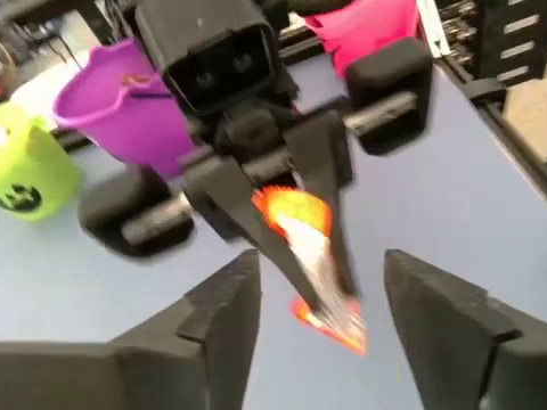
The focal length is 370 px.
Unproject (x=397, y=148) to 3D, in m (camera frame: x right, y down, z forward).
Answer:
(0.072, -0.033, 0.211)

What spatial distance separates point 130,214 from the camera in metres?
0.179

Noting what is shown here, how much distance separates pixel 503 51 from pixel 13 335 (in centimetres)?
77.0

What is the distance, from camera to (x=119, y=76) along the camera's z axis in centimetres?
48.8

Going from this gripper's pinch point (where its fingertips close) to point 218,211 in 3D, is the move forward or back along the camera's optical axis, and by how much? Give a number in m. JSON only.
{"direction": "forward", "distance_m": 0.060}

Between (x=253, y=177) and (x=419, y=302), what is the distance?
11.8 cm

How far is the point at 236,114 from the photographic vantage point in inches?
7.11

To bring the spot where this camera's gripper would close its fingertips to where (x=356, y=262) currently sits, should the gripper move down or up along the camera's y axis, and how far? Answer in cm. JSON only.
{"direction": "down", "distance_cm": 3.1}

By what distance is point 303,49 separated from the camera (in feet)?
1.802

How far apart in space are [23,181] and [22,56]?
14.187ft

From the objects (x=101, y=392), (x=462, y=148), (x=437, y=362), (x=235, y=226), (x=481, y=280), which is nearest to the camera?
(x=101, y=392)

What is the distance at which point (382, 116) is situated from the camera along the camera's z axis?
7.29 inches

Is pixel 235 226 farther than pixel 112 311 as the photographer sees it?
No

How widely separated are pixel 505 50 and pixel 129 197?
62.7cm

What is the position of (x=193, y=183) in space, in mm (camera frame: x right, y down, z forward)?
(-35, -9, 166)

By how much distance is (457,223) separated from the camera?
0.310 m

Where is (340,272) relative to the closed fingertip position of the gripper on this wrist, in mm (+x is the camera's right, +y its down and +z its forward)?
(12, 7, 37)

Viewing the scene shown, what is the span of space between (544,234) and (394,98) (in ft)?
0.642

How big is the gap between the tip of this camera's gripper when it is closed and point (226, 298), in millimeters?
43

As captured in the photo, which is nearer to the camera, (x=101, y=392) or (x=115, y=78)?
(x=101, y=392)

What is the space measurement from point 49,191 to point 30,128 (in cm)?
8.9

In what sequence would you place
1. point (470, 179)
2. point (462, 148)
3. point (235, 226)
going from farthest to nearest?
point (462, 148) > point (470, 179) > point (235, 226)

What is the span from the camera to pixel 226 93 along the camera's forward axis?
6.90 inches

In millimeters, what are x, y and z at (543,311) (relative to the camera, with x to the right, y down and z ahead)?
(189, 75, 247)

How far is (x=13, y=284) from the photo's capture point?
1.557 feet

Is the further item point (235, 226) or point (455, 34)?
point (455, 34)

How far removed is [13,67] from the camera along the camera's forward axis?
3658mm
